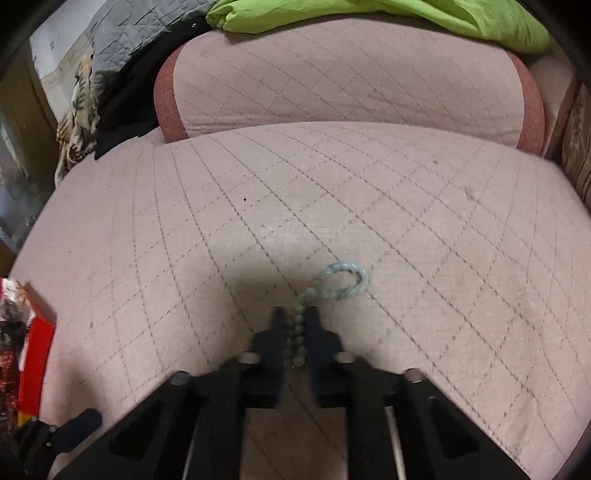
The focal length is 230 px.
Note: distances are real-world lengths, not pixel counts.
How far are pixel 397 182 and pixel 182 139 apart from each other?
392 mm

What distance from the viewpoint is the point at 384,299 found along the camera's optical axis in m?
0.122

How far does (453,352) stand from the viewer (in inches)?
3.72

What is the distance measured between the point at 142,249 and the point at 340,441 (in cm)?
21.2

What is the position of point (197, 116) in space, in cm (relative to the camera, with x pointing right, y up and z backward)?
(-16.9, 24.7, -32.4)

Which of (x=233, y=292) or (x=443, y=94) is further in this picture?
(x=443, y=94)

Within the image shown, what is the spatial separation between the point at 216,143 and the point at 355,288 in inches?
10.82

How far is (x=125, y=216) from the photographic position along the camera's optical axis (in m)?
0.217

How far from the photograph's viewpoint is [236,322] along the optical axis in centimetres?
12.8

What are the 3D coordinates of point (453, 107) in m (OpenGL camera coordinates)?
(0.244, 0.224, -0.222)

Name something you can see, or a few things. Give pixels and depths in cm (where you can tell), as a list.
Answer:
- pale green bead bracelet (355, 281)
- pink bolster (350, 81): 24.6 cm
- green cloth (424, 9)

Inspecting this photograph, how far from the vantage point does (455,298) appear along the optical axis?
111 mm

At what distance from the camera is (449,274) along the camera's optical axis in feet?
0.396

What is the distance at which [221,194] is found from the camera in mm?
200

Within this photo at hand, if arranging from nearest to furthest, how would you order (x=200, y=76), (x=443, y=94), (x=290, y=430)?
(x=290, y=430), (x=443, y=94), (x=200, y=76)

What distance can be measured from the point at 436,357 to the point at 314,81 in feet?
1.149

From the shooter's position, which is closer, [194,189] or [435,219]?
[435,219]

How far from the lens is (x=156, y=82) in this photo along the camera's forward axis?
0.998 feet
